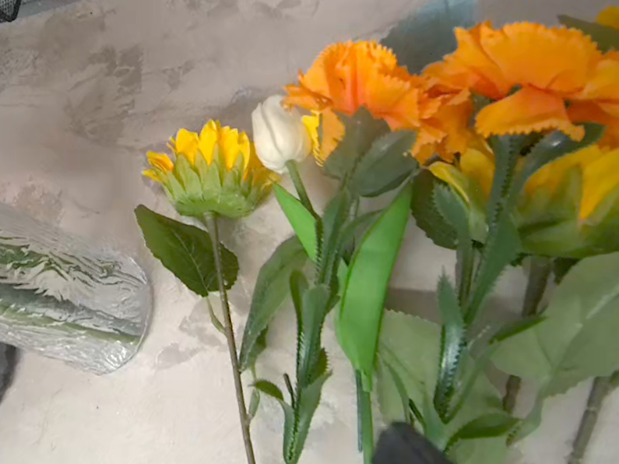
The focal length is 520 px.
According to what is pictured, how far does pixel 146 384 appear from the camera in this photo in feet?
1.180

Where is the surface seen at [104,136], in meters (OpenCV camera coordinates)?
(-0.183, -0.080, 0.446)

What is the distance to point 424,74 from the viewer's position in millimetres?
256

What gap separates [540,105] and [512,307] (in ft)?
0.368

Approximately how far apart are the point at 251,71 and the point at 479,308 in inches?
9.73

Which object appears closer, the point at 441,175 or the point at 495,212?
the point at 495,212

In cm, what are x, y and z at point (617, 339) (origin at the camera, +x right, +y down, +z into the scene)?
(11.3, 3.6, 26.9)

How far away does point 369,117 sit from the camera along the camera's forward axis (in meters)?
0.262

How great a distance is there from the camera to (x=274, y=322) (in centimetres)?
34.5

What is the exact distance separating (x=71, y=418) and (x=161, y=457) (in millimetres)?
82

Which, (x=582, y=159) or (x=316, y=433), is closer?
(x=582, y=159)

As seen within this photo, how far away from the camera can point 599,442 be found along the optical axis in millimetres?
288

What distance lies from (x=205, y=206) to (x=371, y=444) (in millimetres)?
151

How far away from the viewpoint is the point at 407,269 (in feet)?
1.090

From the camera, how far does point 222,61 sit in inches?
16.77

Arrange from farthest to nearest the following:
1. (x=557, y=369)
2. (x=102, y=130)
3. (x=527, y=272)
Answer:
(x=102, y=130) → (x=527, y=272) → (x=557, y=369)

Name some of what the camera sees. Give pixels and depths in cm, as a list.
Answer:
- white tulip (280, 131): 32.5 cm

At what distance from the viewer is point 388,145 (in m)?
0.260
